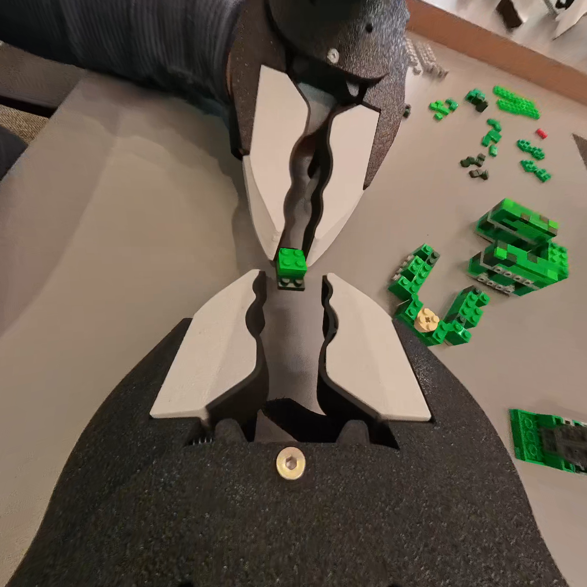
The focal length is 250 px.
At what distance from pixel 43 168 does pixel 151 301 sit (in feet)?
0.393

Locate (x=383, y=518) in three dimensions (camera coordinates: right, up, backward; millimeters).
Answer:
(16, -39, -43)

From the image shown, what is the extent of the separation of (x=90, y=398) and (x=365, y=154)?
197 millimetres

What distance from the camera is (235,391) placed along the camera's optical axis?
6.7 cm

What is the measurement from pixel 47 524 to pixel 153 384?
0.097 ft

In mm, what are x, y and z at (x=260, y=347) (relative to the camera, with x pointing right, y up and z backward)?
(-11, -18, -81)

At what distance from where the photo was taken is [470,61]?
1.194ft

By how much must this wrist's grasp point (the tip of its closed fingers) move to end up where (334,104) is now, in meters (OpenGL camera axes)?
(0.024, 0.103, -0.004)

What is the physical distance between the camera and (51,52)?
0.192m

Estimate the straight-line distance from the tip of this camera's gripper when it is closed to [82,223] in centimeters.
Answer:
14.0

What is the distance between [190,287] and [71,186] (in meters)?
0.106

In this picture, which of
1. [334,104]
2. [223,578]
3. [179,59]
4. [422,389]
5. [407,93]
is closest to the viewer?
[223,578]

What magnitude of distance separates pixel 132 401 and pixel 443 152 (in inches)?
13.69

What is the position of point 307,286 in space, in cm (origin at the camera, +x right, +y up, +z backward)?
(1.0, 0.5, -17.8)

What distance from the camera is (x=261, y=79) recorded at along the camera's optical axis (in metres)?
0.117

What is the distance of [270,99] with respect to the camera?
0.394 feet

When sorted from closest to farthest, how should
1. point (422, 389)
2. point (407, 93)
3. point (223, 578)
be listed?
point (223, 578) → point (422, 389) → point (407, 93)

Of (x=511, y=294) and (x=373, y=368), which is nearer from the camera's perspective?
(x=373, y=368)

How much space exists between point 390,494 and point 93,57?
0.307 metres

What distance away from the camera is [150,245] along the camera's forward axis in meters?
0.163

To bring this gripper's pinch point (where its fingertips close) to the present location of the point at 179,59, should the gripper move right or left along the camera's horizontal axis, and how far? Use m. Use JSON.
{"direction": "left", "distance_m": 0.082}

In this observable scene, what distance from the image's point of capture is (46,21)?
0.171 metres

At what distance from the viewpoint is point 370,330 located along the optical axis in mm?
88

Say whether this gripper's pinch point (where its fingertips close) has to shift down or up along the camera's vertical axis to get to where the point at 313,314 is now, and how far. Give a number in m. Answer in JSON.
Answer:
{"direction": "down", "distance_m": 0.024}

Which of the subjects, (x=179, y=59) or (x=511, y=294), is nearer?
(x=179, y=59)

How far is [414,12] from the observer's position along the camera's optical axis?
1.107 feet

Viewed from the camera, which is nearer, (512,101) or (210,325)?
(210,325)
